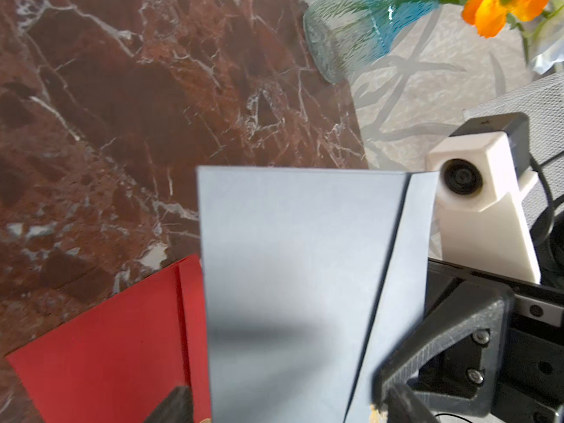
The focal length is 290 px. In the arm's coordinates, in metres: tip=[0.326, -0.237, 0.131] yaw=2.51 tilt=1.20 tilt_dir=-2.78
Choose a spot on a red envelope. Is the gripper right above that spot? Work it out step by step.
Red envelope: at (100, 370)
Going straight down, the gripper lands at: (276, 398)
Offset right in the picture ≈ -0.008 m
Offset up in the picture ≈ 0.010 m
Picture right, in the arm's axes = (cos(yaw), sin(yaw)) = (cos(2.51), sin(2.51)) = (-0.807, 0.590)
Picture up, in the arm's axes = (-sin(yaw), cos(yaw)) = (-0.590, -0.807)
Move = offset right × picture right + offset up × picture up = -0.008 × (-0.807, 0.590) + 0.010 × (-0.590, -0.807) = (0.001, -0.013) m
Target = tip + move = (0.326, -0.237) + (0.001, -0.013) = (0.327, -0.250) m
Distance to move = √(0.001² + (-0.013)²) = 0.013 m
Lined up (within 0.02 m)? 0.013 < 0.02, so yes
